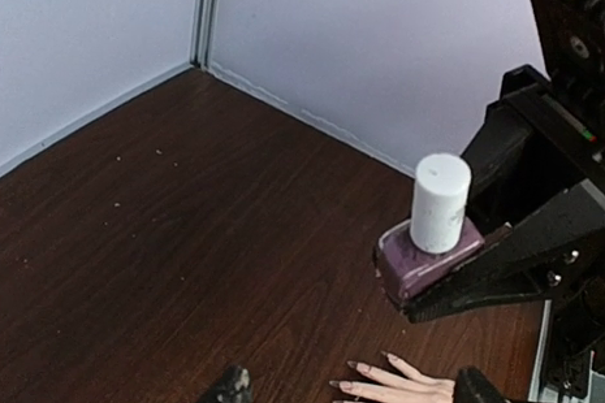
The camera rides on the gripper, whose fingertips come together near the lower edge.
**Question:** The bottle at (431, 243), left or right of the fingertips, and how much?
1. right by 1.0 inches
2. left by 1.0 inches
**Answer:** 1.

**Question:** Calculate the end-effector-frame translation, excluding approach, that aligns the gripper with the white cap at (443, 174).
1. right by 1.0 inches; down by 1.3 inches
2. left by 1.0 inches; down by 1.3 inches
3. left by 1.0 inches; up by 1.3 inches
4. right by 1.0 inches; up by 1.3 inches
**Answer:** 4.

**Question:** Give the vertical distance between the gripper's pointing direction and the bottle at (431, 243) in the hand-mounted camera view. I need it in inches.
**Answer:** up by 0.3 inches

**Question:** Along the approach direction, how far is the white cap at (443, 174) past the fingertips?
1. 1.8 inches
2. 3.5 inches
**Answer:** 1.

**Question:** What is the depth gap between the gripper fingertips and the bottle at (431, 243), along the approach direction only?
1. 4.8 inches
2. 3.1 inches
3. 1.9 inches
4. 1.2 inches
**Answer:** 3.

